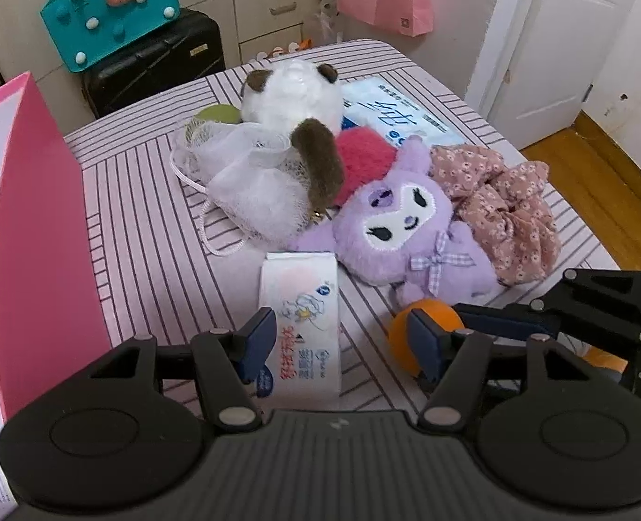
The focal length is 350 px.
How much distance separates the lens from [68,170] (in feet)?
0.68

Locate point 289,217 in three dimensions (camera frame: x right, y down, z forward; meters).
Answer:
(-0.017, -0.024, 0.195)

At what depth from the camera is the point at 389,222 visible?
0.18 meters

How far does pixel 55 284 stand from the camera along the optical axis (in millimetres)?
137

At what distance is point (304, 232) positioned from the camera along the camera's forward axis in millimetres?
203

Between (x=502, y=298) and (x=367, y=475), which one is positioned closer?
(x=367, y=475)

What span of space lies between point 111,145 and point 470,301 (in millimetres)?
311

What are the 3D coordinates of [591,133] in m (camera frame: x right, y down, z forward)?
(1.276, -0.574, 1.201)

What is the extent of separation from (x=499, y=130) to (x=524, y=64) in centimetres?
25.5

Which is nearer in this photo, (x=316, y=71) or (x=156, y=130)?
(x=316, y=71)

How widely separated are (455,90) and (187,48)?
67.0cm

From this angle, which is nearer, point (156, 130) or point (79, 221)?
point (79, 221)

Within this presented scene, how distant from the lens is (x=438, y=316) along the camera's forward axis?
0.488 feet

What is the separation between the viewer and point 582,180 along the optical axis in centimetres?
111.9

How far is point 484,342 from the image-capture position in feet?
0.31

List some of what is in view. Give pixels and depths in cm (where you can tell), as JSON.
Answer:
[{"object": "blue-white tissue pack", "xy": [394, 112], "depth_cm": 26.4}, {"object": "teal bag", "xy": [108, 5], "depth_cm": 46.7}, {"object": "white wipes pack", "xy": [301, 319], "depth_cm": 17.0}, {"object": "white mesh bag", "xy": [249, 179]}, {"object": "black suitcase", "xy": [155, 62], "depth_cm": 61.1}, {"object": "open pink box", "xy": [38, 249], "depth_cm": 12.8}]

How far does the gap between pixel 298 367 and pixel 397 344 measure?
4.8 centimetres

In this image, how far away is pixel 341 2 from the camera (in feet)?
2.63
